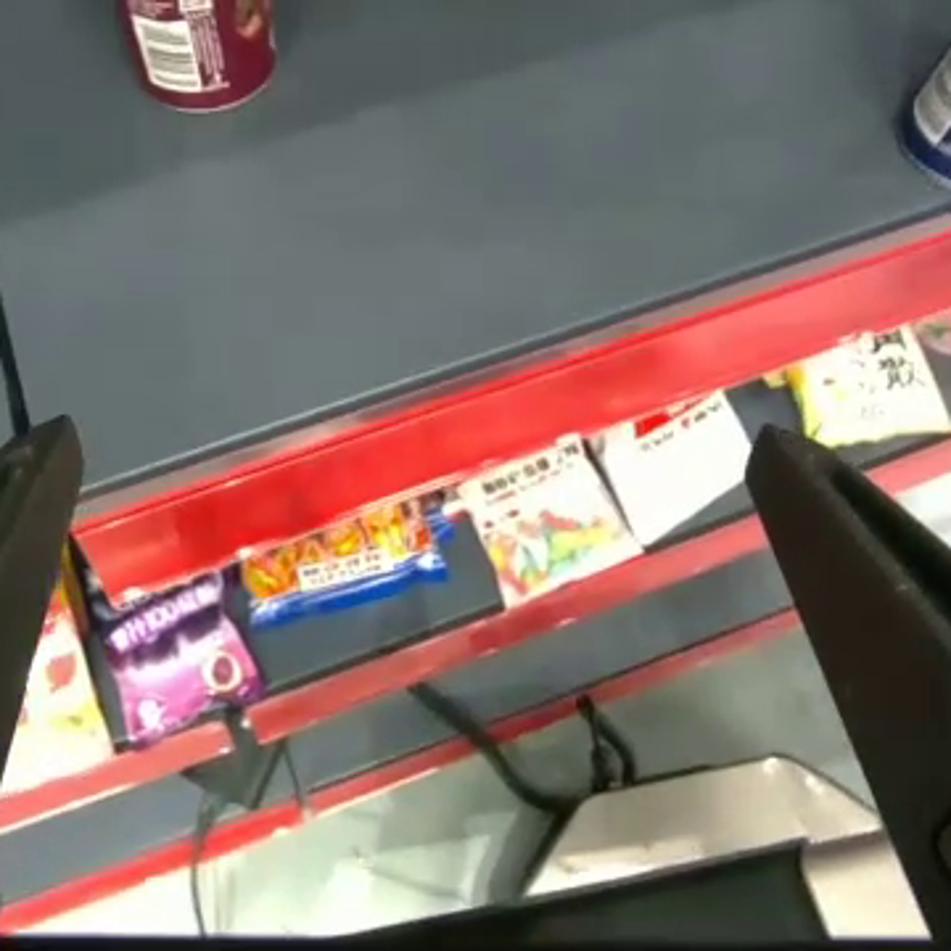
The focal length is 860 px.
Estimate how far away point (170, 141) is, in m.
0.377
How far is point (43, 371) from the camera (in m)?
0.333
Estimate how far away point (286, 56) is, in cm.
39.4
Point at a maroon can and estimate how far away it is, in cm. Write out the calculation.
Location: (178, 40)
Opposite edges: (133, 55), (273, 55)
Size in pixels = 273 - 133 = 140 px
Actual size ≈ 6.0 cm
Depth = focal length × actual size / size in pixels = 860 × 6.0 / 140 = 36.9 cm
